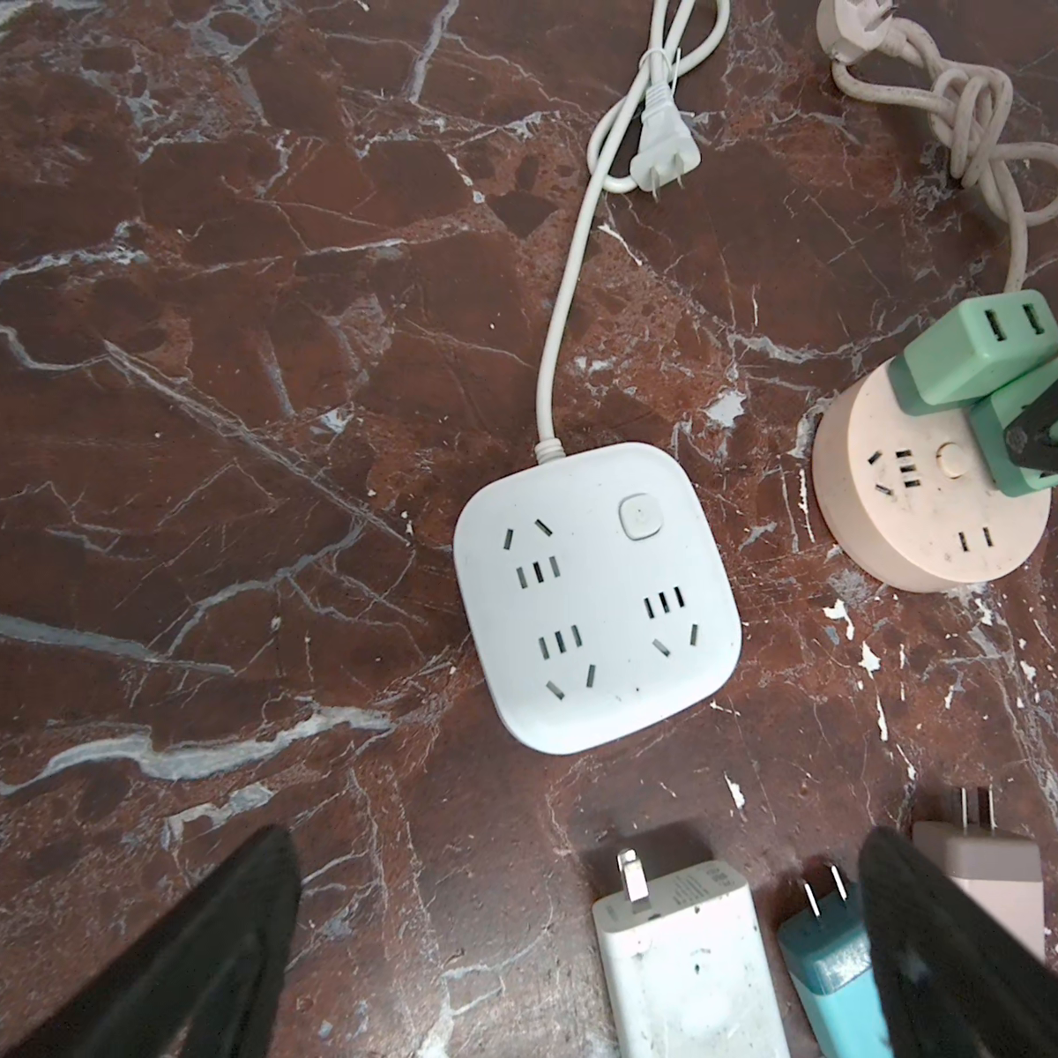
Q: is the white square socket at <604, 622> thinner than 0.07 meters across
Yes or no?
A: No
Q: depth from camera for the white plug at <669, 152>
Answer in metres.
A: Close to 0.274 meters.
